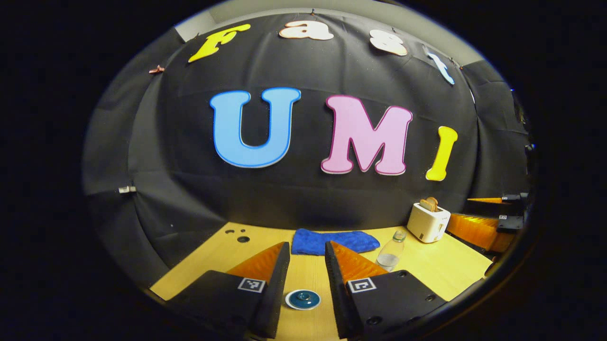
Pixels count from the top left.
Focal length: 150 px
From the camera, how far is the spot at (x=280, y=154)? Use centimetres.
48.3 centimetres
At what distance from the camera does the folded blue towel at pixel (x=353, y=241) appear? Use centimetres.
50.6 centimetres
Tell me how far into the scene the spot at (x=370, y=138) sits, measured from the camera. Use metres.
0.461 metres
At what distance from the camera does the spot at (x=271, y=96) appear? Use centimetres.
42.9 centimetres
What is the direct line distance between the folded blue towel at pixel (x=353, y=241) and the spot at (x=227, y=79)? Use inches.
33.6 inches
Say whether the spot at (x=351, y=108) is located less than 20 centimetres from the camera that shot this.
no
